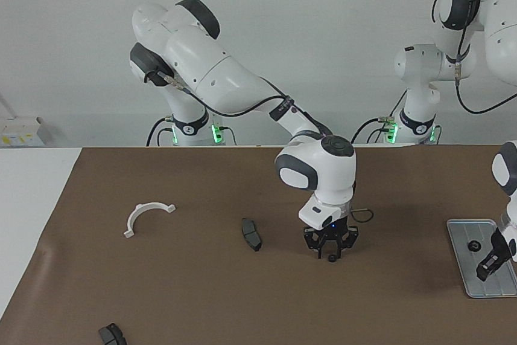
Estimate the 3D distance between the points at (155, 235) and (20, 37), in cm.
121.2
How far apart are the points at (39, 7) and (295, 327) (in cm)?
157.9
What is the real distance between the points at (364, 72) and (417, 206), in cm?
90.7
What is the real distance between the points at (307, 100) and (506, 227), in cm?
134.2
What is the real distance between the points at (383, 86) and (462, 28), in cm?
102.9
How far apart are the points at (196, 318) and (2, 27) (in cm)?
149.8
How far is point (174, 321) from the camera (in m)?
0.885
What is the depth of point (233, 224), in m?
1.056
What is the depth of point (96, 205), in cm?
108.1
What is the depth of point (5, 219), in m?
1.046
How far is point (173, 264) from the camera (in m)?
0.977
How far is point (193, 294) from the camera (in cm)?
92.8
